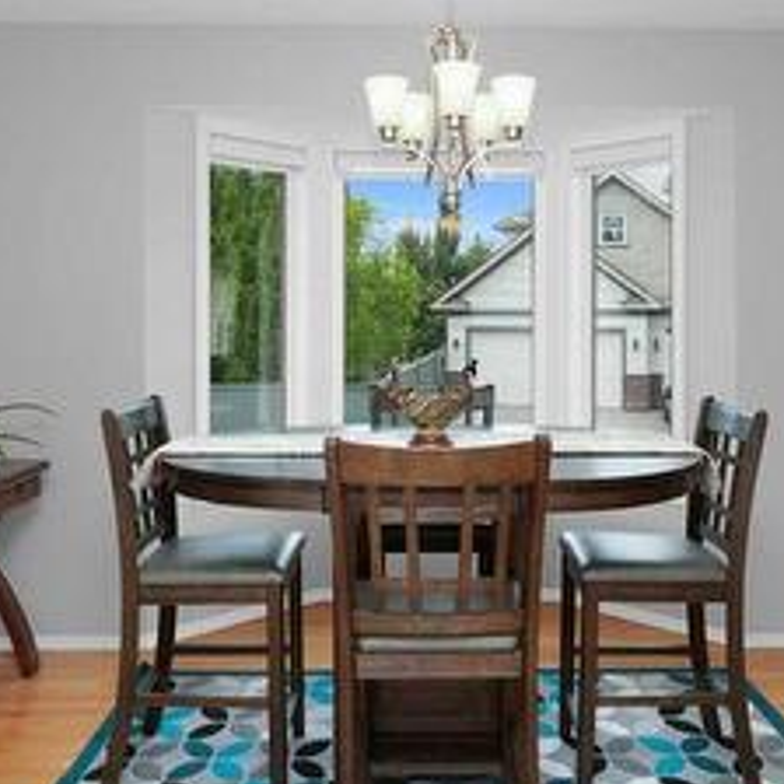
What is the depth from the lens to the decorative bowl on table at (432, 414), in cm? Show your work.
Opposite edges: (382, 393), (471, 393)
Actual size across the line of sight ~ 24.6 cm
Size in the image = 471 - 382 = 89 px
Focal length ~ 950 px
Depth = focal length * actual size / size in the image = 950 * 24.6 / 89 = 262.6 cm
